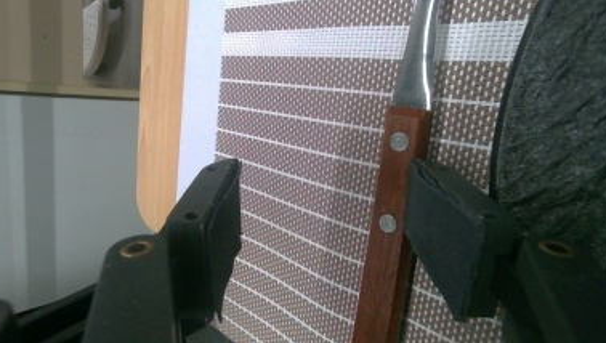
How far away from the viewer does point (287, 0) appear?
0.146 m

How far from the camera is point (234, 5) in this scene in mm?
166

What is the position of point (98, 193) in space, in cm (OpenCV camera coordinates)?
(-65.4, 6.9, 108.2)

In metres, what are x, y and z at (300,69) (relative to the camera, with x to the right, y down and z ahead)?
(-0.001, -0.043, 0.145)

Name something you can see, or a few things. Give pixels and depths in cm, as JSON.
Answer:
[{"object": "fork", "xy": [396, 213], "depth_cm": 10.8}]

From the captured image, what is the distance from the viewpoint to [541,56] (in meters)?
0.076

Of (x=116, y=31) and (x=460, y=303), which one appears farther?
(x=116, y=31)

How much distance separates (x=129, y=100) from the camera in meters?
1.114

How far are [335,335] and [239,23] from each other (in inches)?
5.83

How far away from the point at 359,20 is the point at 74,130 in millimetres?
1127

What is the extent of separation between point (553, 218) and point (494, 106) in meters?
0.037

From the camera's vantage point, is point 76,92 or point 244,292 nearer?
point 244,292

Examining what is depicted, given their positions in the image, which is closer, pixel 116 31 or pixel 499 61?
pixel 499 61

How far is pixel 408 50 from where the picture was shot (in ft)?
0.374

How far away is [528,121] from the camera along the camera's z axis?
79 millimetres

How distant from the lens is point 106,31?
1.463 m

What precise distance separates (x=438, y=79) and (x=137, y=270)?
100mm

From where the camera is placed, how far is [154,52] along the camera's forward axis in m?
0.254
